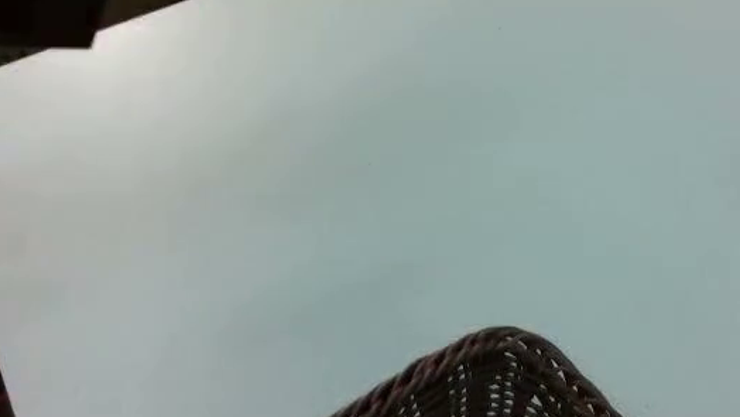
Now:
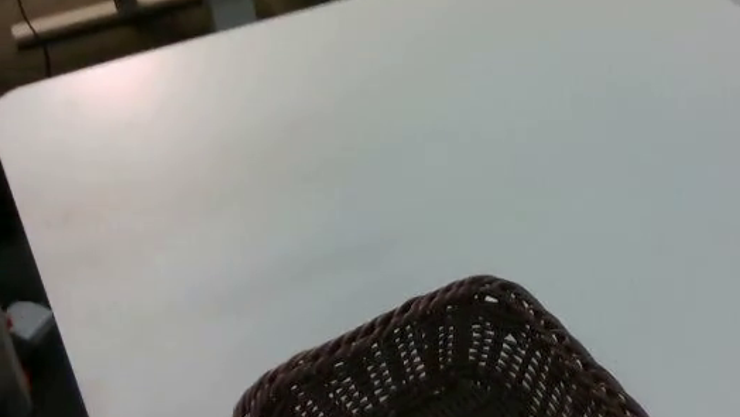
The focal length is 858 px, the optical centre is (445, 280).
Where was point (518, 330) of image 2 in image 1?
[546, 392]
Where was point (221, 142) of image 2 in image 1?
[189, 140]
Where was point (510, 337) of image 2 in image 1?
[536, 399]
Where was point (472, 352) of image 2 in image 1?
[490, 416]
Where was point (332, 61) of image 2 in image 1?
[317, 30]
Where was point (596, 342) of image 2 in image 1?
[638, 387]
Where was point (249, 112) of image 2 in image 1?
[221, 100]
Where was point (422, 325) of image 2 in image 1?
[429, 393]
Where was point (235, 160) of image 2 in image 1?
[206, 163]
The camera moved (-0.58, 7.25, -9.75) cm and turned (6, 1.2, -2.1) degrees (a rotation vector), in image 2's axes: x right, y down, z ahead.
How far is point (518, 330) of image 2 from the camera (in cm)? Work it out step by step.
Match in image 1: (546, 392)
Lens distortion: small
Without the rotation = (546, 392) rotated by (-6, -1.2, 2.1) degrees = (524, 488)
Disparity in y = 488 - 330 = 158 px
Pixels from centre = 488 - 280 = 208 px
Depth = (focal length × move down - pixels from centre × move ahead) / disparity = (858 × 7.25 - 208 × (-9.75)) / 158 = (6220.5 - (-2028)) / 158 = 8248.5 / 158 = 52.2 cm
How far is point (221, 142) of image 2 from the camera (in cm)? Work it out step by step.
Match in image 1: (189, 140)
Lens distortion: small
Without the rotation = (189, 140) rotated by (-6, -1.2, 2.1) degrees = (176, 221)
Disparity in y = 221 - 142 = 79 px
Pixels from centre = 221 - 280 = -59 px
Depth = (focal length × move down - pixels from centre × move ahead) / disparity = (858 × 7.25 - (-59) × (-9.75)) / 79 = (6220.5 - 575.25) / 79 = 5645.25 / 79 = 71.5 cm
